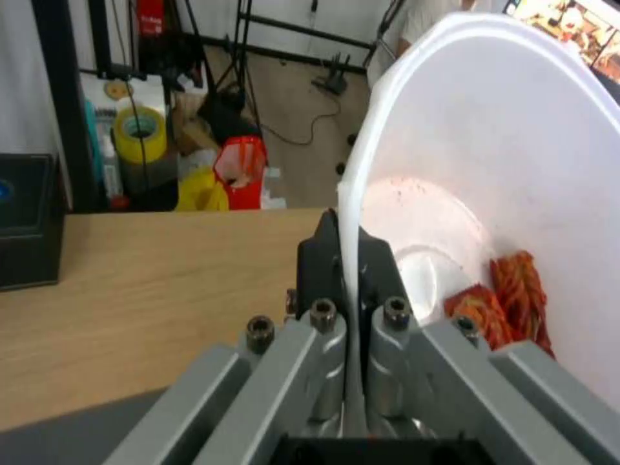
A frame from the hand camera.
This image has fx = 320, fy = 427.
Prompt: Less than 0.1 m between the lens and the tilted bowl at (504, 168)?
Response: no

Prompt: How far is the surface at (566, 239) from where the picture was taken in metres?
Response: 0.208 m, roughly.

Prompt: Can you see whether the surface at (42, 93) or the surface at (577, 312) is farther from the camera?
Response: The surface at (42, 93) is further away.

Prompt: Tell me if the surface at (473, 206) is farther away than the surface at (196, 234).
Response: no

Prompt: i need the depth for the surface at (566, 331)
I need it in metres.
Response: Maybe 0.208 m.

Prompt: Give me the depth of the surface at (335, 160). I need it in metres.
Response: The camera is 2.352 m from the surface at (335, 160).

